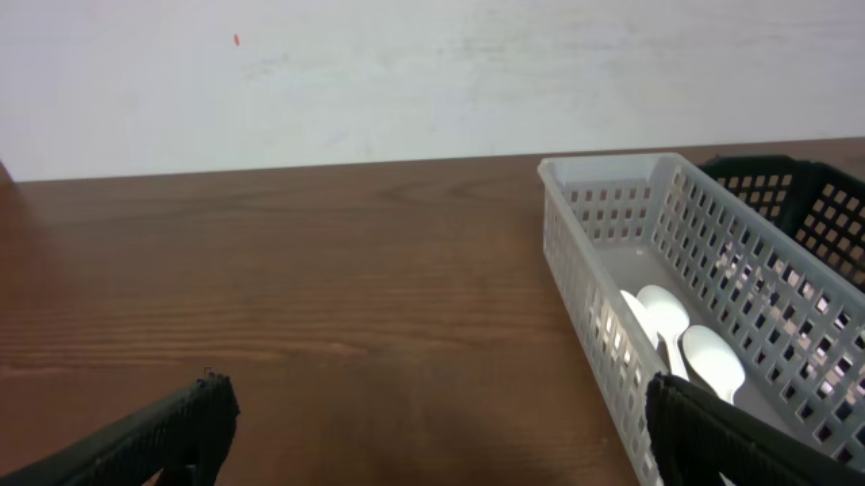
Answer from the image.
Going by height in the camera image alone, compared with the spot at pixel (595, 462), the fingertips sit higher.
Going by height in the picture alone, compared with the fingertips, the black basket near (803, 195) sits higher.
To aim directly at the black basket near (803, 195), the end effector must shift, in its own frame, down.
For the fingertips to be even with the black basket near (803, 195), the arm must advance 28.7 cm.
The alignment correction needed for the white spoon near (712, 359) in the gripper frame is 18.7 cm to the right and 12.7 cm down.
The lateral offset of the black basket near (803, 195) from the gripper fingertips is 31.9 cm to the right.
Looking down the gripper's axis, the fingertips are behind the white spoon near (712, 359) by 15.8 cm.
